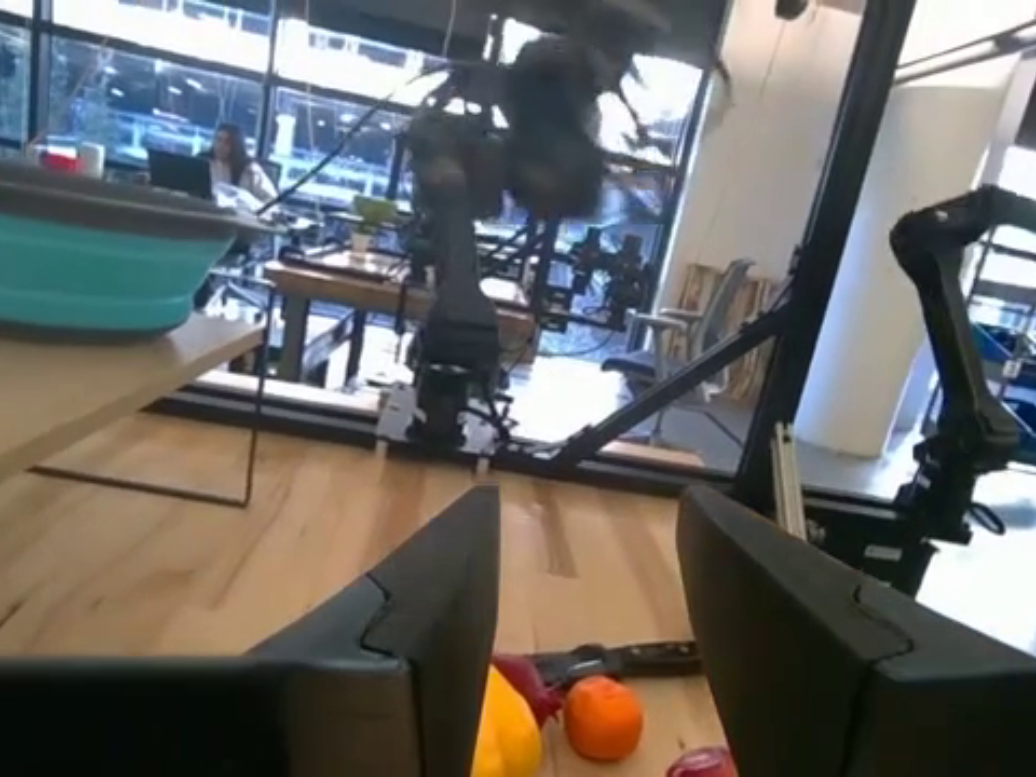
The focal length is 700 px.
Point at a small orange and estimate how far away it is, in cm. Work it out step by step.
Pixel: (603, 713)
Opposite edges: (564, 718), (642, 718)
Span in pixels = 642 − 564 = 78 px
Physical span ≈ 4.1 cm
Depth = focal length × physical span / span in pixels = 700 × 4.1 / 78 = 36.8 cm
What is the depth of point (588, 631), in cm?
48.4
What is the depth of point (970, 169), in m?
3.851
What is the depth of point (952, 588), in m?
2.901
